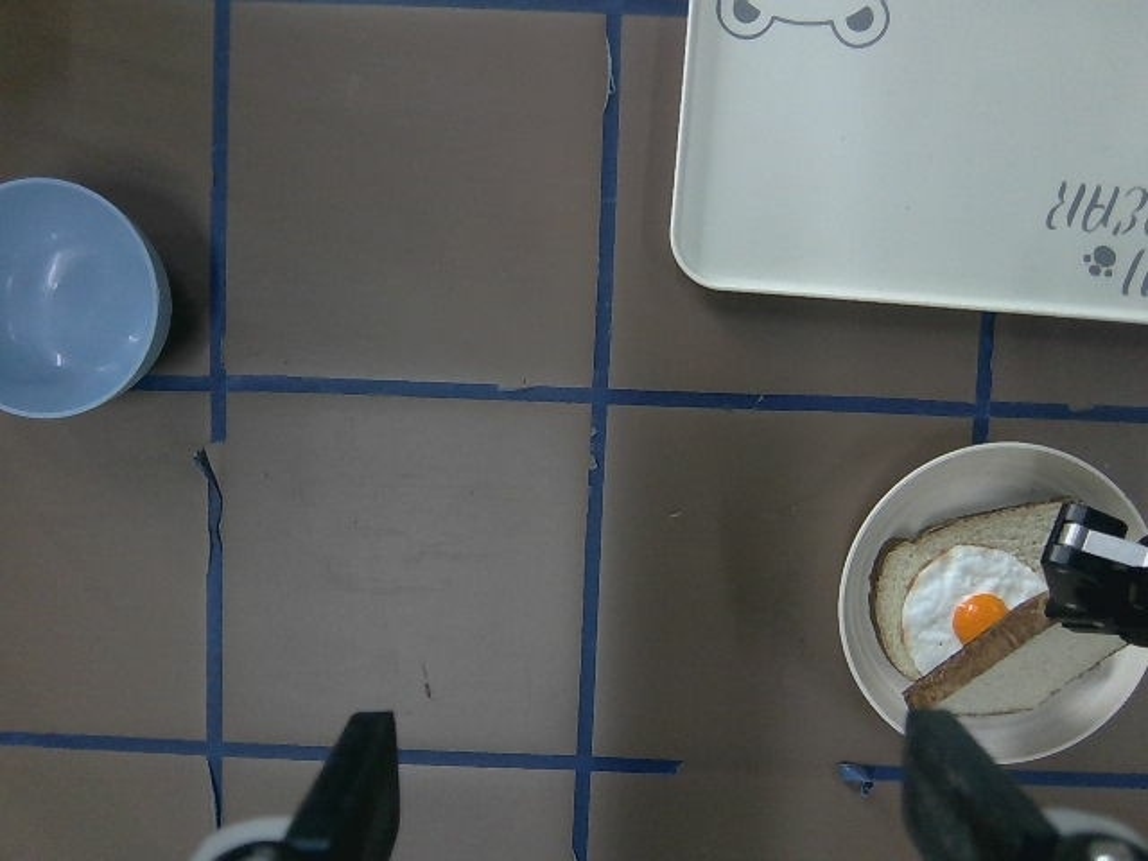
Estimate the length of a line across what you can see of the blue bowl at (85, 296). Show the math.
Actual size: about 12.7 cm
Opposite edges: (85, 189), (85, 409)
Size in the image = 409 - 189 = 220 px
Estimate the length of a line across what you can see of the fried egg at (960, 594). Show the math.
Actual size: about 8.2 cm
Opposite edges: (903, 634), (1015, 557)
Size in the image = sqrt((1015 - 903)^2 + (634 - 557)^2) = 136 px
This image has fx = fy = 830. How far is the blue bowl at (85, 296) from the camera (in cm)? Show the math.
Distance from the camera = focal length * actual size / size in the image = 830 * 12.7 / 220 = 47.9 cm
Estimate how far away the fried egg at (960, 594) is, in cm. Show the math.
Distance from the camera = focal length * actual size / size in the image = 830 * 8.2 / 136 = 50.0 cm
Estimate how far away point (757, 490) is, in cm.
52.6
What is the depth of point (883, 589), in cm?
51.2
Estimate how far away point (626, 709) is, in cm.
53.6
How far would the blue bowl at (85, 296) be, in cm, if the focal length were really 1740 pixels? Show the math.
Distance from the camera = focal length * actual size / size in the image = 1740 * 12.7 / 220 = 100.4 cm
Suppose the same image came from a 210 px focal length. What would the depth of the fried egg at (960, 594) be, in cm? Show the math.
Distance from the camera = focal length * actual size / size in the image = 210 * 8.2 / 136 = 12.7 cm
